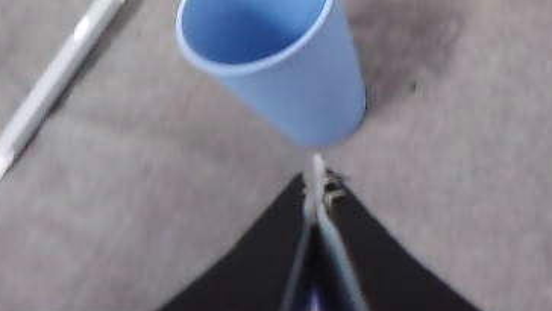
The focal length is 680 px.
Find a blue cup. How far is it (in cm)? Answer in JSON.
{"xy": [263, 23], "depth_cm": 38.9}
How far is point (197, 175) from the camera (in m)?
0.418
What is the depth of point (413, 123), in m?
0.390
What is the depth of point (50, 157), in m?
0.463
